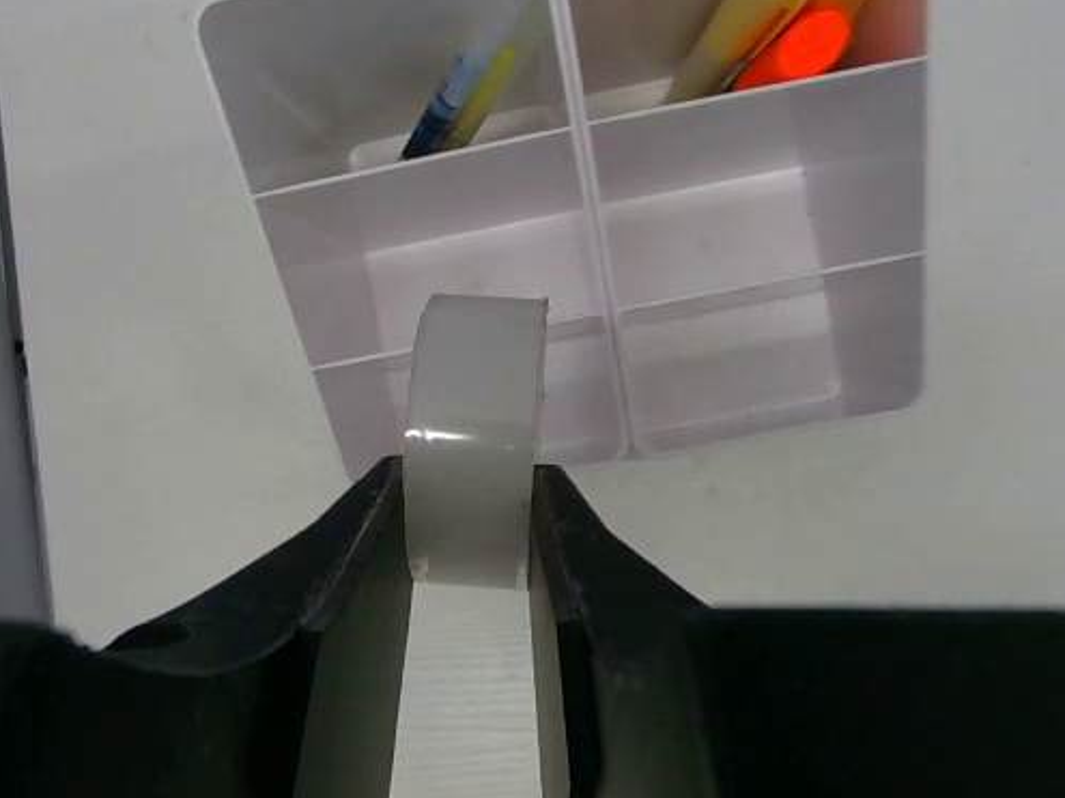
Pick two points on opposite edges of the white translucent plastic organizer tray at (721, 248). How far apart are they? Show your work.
True span ≈ 19.4 cm
Edge pixels: (272, 249), (923, 123)
Span in pixels = √((923 − 272)² + (249 − 123)²) = 663 px
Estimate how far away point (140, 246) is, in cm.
36.1
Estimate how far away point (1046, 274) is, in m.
0.328
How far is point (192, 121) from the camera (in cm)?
35.8
